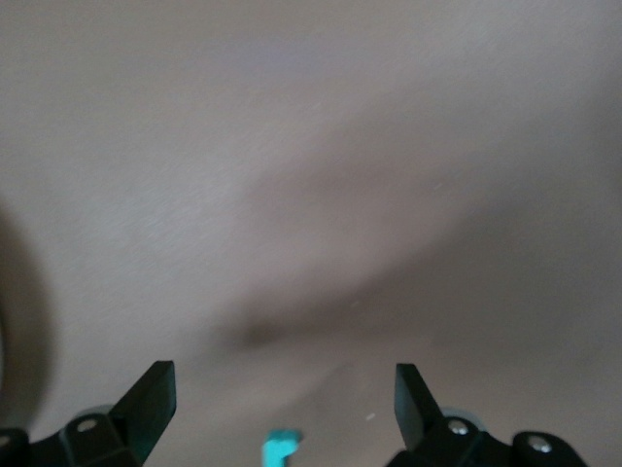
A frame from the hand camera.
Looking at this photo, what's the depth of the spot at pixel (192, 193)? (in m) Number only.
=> 0.181
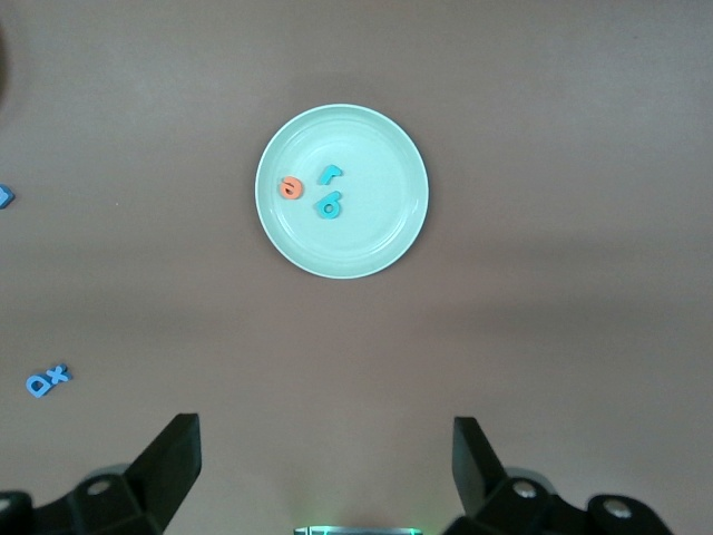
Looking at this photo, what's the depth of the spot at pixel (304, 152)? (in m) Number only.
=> 0.499
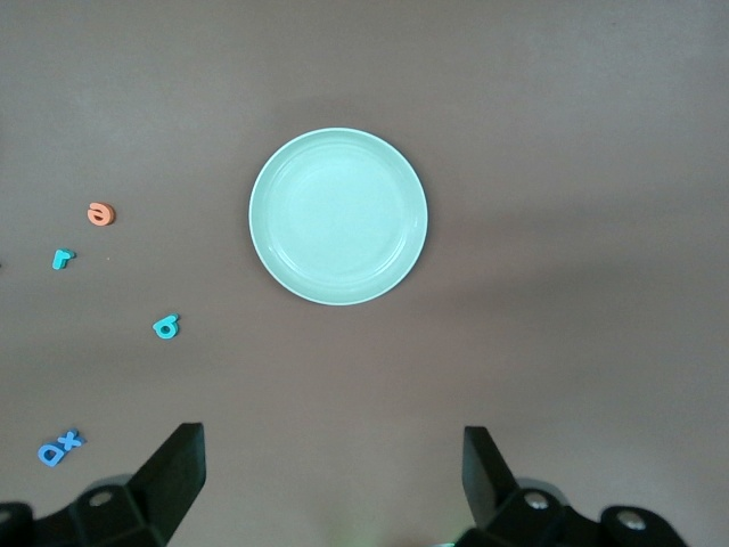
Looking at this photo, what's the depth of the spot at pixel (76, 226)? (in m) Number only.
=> 0.510
